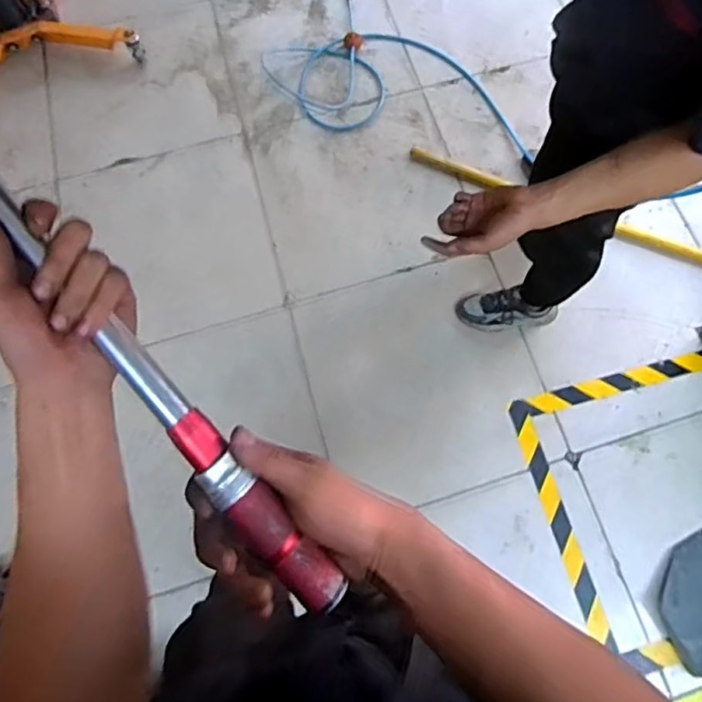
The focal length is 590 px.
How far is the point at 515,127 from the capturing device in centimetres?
182.0

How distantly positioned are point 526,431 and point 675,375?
43.7 cm

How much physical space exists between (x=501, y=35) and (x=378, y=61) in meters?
0.445

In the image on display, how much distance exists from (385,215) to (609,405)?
0.808 meters

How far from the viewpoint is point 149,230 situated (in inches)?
74.05

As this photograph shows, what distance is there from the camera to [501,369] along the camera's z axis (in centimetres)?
162.5

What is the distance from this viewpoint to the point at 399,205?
1739 mm

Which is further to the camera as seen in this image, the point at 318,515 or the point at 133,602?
the point at 133,602

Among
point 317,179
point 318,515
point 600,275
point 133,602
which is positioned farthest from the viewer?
point 317,179

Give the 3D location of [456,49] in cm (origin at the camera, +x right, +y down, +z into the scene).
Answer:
(37.2, -105.6, 187.1)

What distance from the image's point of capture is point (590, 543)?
1551 millimetres

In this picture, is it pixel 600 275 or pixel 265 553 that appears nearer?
pixel 265 553

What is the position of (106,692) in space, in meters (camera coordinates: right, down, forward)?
(-0.161, 0.216, 0.456)

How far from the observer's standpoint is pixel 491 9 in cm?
187.9

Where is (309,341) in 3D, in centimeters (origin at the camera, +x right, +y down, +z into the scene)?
(-10.8, -4.6, 164.8)

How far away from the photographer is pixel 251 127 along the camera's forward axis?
183.3 cm

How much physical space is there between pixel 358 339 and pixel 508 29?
121.9 centimetres

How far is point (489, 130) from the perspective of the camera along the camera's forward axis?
1.820m

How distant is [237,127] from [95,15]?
29.19 inches

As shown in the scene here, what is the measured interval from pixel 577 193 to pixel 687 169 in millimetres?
123

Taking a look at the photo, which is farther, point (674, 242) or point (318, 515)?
point (674, 242)

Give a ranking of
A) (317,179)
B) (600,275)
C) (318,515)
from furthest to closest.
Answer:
(317,179) > (600,275) > (318,515)

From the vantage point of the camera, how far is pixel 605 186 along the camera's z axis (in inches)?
26.31
